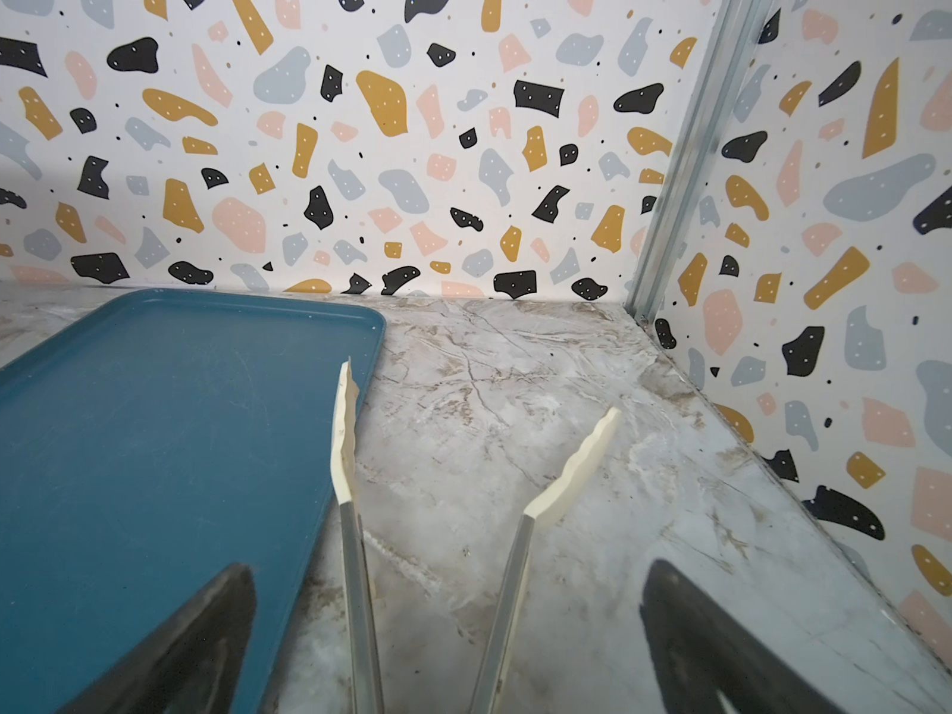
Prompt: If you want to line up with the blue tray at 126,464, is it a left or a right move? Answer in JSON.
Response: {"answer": "left"}

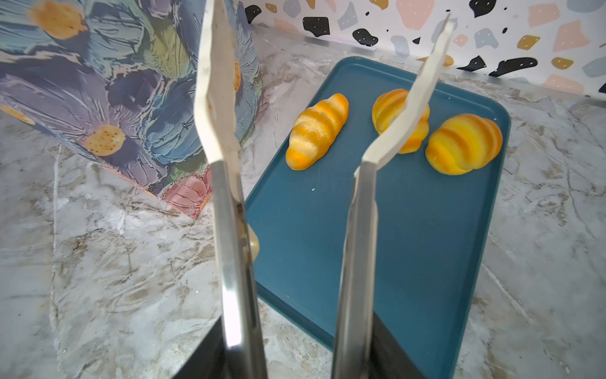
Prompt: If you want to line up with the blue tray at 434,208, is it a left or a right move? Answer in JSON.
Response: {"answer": "right"}

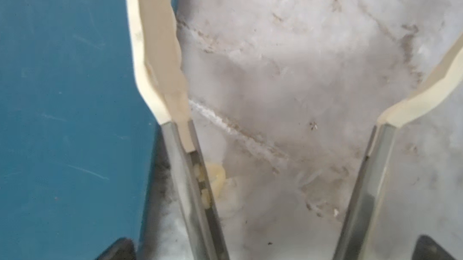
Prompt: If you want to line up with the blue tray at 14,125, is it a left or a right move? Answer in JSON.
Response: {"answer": "left"}

